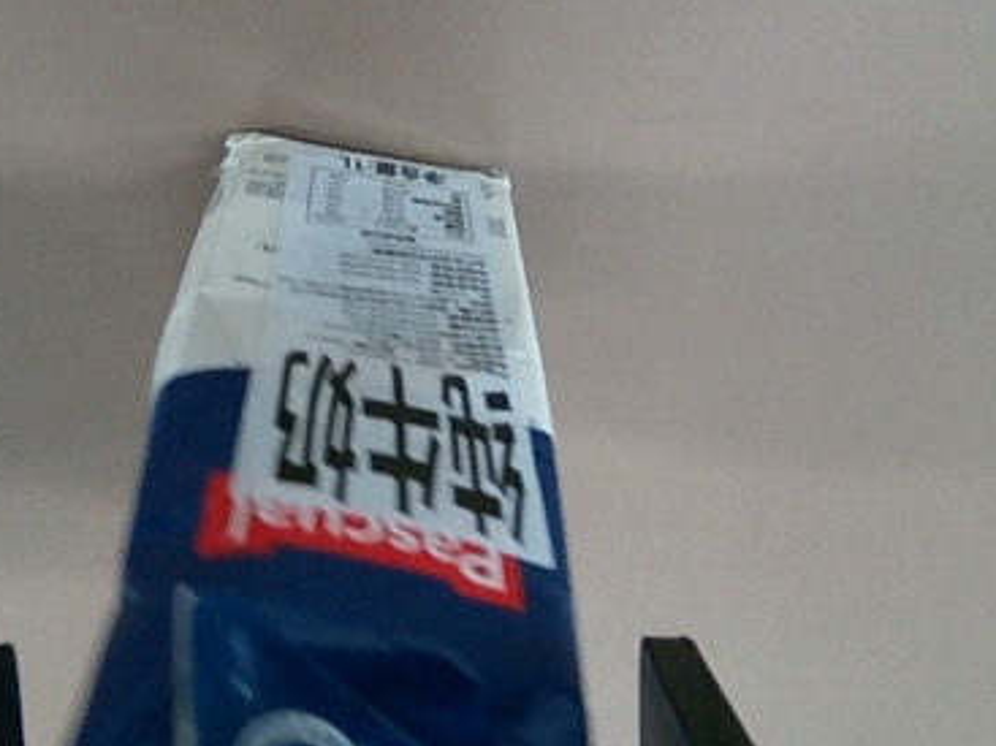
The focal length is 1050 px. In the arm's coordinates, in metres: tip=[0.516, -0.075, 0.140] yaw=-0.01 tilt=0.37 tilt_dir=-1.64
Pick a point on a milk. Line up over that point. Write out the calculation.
Milk: at (354, 546)
Going straight down, the gripper lands at: (365, 249)
Error right in the picture ~ 0.004 m
Error up in the picture ~ 0.024 m, ignoring height (the point only appears below the landing spot because of the viewpoint)
Picture right, in the arm's axes = (cos(yaw), sin(yaw)) = (cos(-0.01), sin(-0.01)) = (1.000, -0.010)
Picture up, in the arm's axes = (-sin(yaw), cos(yaw)) = (0.010, 1.000)
Move = error right * picture right + error up * picture up = 0.004 * (1.000, -0.010) + 0.024 * (0.010, 1.000) = (0.004, 0.024) m
New position = tip + move = (0.516, -0.075) + (0.004, 0.024) = (0.520, -0.051) m
Length of the move = sqrt(0.004**2 + 0.024**2) = 0.024 m
Lined up before moving (within 0.02 m)? 0.024 >= 0.02, so no
